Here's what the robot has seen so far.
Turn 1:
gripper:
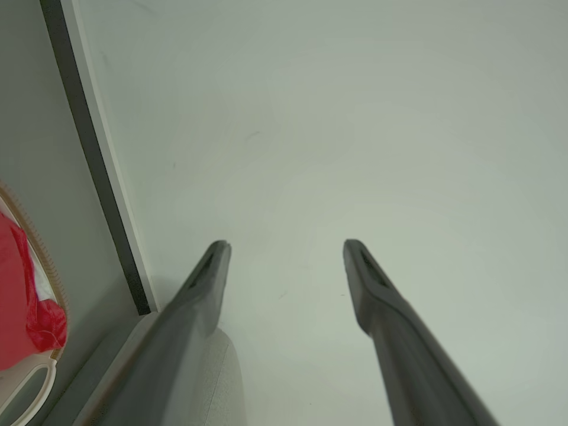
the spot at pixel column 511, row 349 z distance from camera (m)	0.787
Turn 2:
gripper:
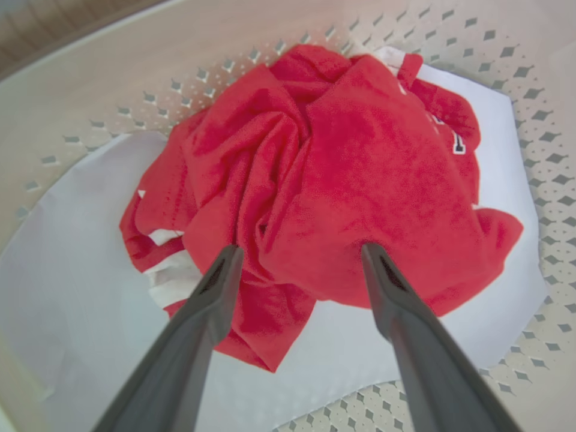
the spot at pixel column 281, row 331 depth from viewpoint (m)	0.136
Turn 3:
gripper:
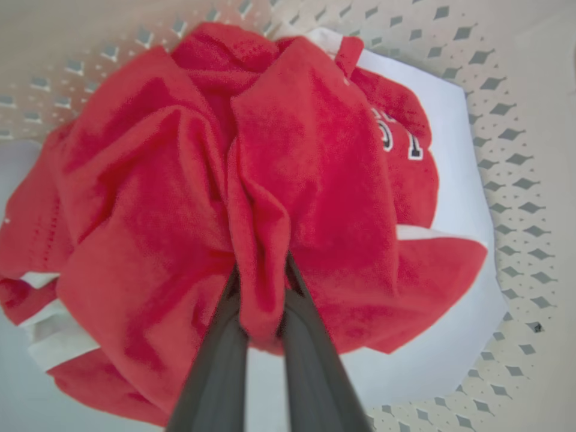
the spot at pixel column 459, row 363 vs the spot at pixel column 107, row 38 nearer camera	spot at pixel column 107, row 38
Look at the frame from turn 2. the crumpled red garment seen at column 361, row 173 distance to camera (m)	0.110
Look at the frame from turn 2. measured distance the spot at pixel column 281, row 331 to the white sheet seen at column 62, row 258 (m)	0.115
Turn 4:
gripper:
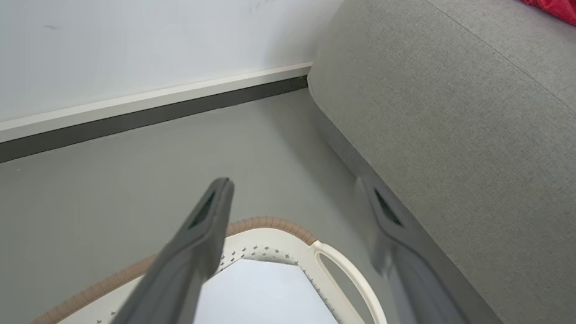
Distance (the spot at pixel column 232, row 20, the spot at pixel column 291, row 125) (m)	0.242
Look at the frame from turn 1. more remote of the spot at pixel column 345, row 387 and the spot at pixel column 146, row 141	spot at pixel column 345, row 387
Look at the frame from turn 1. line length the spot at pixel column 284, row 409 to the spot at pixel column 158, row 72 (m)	1.157
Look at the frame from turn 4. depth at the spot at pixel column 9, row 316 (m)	0.329
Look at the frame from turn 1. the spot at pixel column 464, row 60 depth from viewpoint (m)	0.490
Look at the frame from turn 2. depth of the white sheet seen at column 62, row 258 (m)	0.144
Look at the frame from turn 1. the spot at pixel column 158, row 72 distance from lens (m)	0.535
